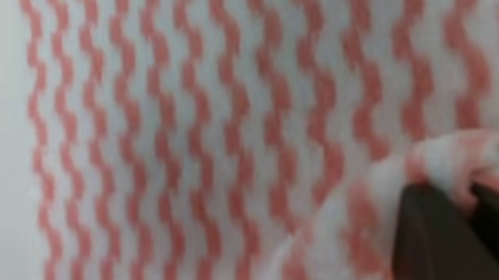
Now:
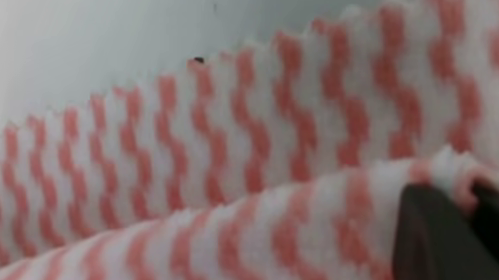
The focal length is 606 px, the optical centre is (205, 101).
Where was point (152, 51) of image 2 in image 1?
out of view
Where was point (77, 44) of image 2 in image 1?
out of view
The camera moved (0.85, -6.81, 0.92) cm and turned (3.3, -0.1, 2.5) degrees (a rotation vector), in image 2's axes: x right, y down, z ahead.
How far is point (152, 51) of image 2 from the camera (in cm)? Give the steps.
In image 1: out of view, so can't triangulate
Depth by eye ≈ 19.1 cm
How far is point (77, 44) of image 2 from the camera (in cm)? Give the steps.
In image 1: out of view, so can't triangulate
Depth by eye ≈ 20.6 cm
